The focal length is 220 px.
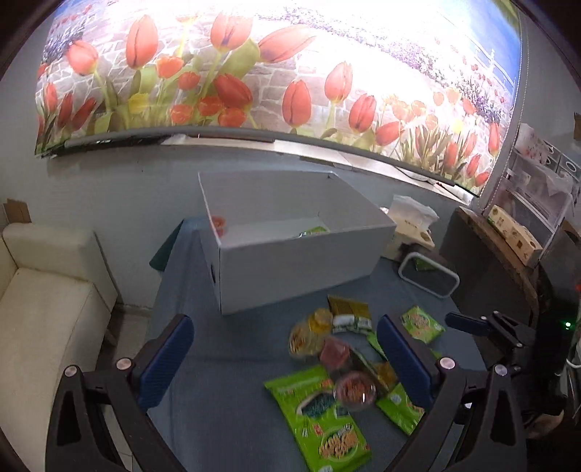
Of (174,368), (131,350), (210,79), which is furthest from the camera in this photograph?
(131,350)

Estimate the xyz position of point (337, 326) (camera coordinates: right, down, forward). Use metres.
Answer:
(0.070, 0.105, 0.294)

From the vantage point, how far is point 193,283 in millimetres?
316

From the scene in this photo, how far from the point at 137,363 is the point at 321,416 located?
0.698 feet

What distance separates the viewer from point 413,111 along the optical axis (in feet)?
1.29

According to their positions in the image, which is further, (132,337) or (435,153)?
(132,337)

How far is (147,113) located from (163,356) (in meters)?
0.47

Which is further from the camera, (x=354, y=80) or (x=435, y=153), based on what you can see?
(x=435, y=153)

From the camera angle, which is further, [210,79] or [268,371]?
[210,79]

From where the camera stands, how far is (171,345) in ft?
0.26

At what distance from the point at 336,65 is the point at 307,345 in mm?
496

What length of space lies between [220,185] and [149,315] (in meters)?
0.76

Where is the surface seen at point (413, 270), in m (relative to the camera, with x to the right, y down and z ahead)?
(0.256, 0.040, 0.400)

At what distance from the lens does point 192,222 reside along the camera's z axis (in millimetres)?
429

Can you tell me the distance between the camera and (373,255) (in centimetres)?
36.4

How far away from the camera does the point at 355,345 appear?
28.8 cm

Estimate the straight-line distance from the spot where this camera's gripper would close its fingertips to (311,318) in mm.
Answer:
173

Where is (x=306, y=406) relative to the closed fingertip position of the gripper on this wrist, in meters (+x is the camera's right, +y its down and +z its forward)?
(0.022, 0.134, 0.070)

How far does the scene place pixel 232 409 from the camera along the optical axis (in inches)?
7.63

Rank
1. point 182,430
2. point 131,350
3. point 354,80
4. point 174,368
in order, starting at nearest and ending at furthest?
point 174,368 < point 182,430 < point 354,80 < point 131,350

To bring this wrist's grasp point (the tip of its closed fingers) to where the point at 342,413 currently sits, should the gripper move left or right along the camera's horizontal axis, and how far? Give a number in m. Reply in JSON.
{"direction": "right", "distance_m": 0.063}

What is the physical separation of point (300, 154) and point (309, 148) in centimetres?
7.3

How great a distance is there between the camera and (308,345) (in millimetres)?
251

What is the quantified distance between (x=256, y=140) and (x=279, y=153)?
0.286 feet

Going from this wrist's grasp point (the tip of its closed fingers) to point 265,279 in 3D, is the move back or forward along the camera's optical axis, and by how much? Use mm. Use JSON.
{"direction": "forward", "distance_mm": 144}

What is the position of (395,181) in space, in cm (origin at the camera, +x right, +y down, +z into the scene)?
(30.5, -19.6, 55.6)

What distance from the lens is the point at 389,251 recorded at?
1.470 feet
